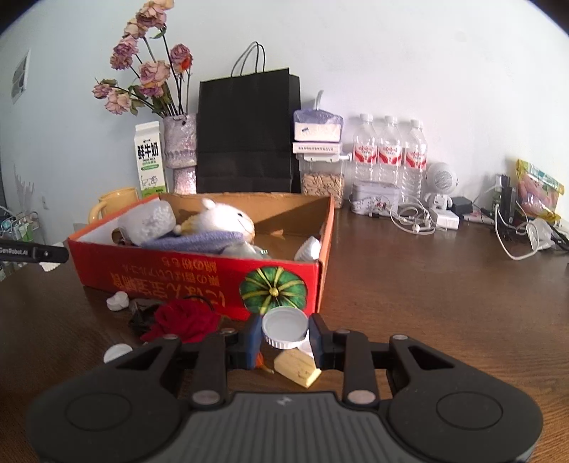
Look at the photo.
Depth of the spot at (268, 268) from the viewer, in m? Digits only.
0.211

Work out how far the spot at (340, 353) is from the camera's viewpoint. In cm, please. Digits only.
9.4

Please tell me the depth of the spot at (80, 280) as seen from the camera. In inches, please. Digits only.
11.4

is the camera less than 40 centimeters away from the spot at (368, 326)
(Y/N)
Y

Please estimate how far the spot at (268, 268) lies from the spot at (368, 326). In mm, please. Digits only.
113

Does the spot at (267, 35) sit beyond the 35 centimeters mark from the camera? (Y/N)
Y

